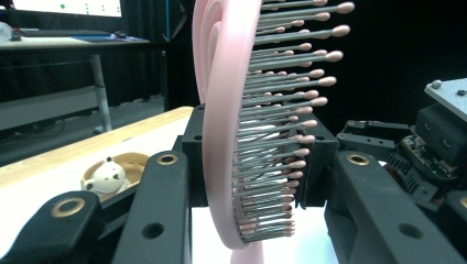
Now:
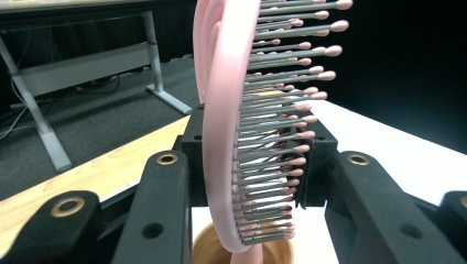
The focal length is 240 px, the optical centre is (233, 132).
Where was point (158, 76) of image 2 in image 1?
[106, 117]
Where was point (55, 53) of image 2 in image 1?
out of view
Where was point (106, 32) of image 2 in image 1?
[51, 77]
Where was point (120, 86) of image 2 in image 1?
[65, 129]
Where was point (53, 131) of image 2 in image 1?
out of view
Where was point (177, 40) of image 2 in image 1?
[127, 85]
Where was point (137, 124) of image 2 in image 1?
hidden
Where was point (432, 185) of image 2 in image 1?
hidden
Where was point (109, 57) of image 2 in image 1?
[53, 99]
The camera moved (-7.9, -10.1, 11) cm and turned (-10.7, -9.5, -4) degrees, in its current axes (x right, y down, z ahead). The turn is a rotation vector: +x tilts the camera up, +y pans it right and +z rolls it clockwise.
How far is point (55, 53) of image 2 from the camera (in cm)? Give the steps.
Match in image 1: out of view, so can't triangulate
Depth ~ 143.4 cm
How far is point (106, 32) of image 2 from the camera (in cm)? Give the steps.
Match in image 1: (51, 77)
Lens distortion: small
With the camera's turn undone = (51, 77) rotated by (10.7, 9.5, 4) degrees = (104, 25)
Disparity in y = 25 - 32 = -7 px, too small to triangulate
Depth ~ 159.4 cm
